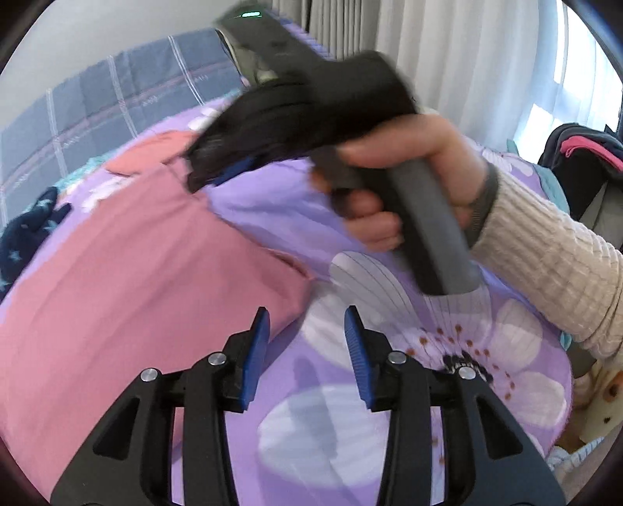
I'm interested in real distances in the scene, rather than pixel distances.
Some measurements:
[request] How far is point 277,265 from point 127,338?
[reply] 4.7 inches.
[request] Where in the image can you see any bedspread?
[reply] 337,428
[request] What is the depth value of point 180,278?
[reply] 6.0 inches.
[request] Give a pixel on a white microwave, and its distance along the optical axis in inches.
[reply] No white microwave visible.
